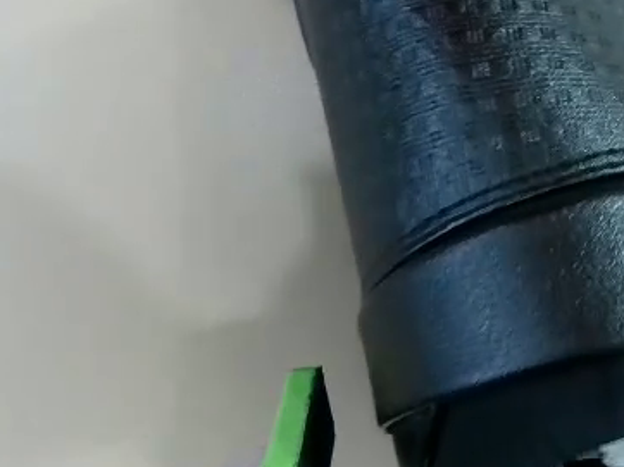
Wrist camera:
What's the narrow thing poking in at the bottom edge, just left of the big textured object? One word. Gripper
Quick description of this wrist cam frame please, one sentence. A close-up of a large black object with a textured surface and a smoother band near its lower end, against a pale off-white surface, with a green-faced gripper tip poking in at the bottom.
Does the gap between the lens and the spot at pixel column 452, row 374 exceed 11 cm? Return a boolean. False
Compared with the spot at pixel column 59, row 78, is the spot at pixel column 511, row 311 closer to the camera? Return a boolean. True
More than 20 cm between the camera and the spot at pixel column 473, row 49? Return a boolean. False
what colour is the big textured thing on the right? It's black, with a bluish sheen where the light hits it.
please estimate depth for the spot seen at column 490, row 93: 9.4 cm from the camera.
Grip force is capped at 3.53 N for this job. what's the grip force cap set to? 3.53 N
